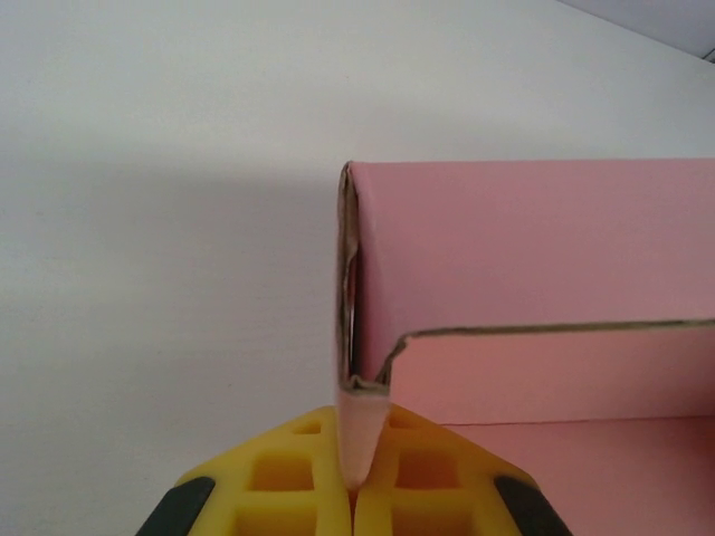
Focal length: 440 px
the point at (x=382, y=481) or the point at (x=85, y=439) nearer to camera
A) the point at (x=382, y=481) B) the point at (x=85, y=439)
Answer: A) the point at (x=382, y=481)
How far back from the lens is the point at (x=115, y=429)?
A) 15.1 cm B) 31.3 cm
Answer: A) 15.1 cm
Give the depth of the point at (x=582, y=427) relative to the camera.
A) 16.2 cm B) 8.4 cm
Answer: A) 16.2 cm
How much distance separates the camera from the point at (x=253, y=466)?
A) 0.7 cm B) 3.1 cm C) 6.7 cm D) 1.5 cm
Answer: C) 6.7 cm
Estimate the distance between the camera and the point at (x=169, y=160).
A) 6.9 cm B) 36.4 cm C) 12.0 cm D) 20.9 cm
Answer: D) 20.9 cm
